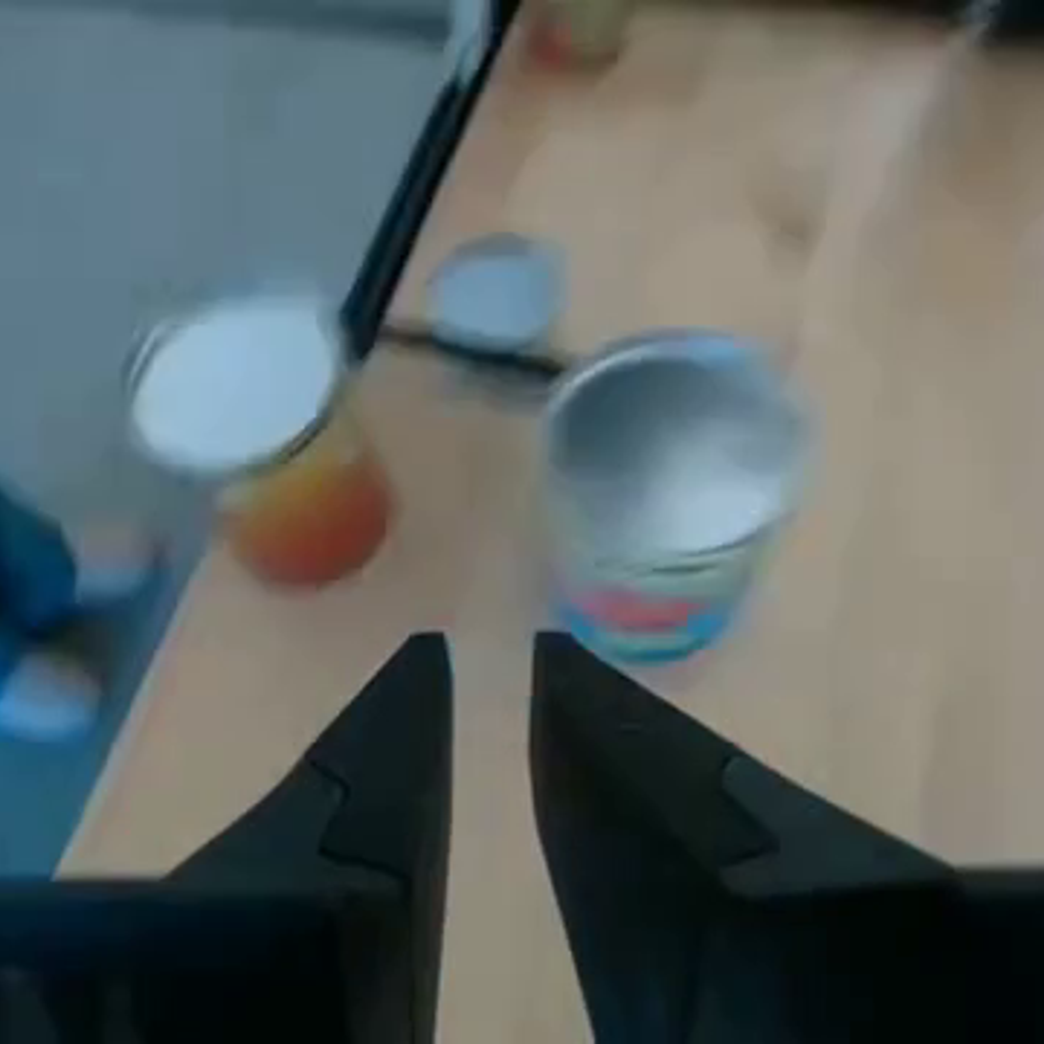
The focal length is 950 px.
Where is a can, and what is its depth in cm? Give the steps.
Location: (671, 497)
Opposite edges: (543, 498), (790, 498)
Size in pixels = 790 - 543 = 247 px
Actual size: about 6.3 cm
Distance = focal length * actual size / size in pixels = 950 * 6.3 / 247 = 24.2 cm
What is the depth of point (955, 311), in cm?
52.8
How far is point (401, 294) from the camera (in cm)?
59.3
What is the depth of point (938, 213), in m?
0.557
